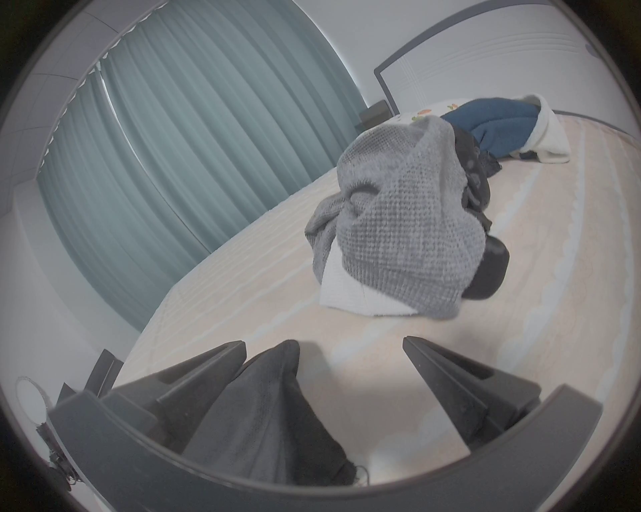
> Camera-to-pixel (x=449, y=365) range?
5.3 centimeters
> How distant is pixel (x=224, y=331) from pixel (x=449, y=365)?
27.5 centimeters
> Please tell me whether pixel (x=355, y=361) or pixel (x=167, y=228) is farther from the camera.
Pixel (x=167, y=228)
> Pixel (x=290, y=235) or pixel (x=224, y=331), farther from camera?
Pixel (x=290, y=235)
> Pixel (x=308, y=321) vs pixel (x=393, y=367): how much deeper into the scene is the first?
7.0 centimeters
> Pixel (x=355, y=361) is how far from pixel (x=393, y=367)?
2.9 centimeters
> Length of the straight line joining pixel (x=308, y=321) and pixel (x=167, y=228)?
153.8 centimeters
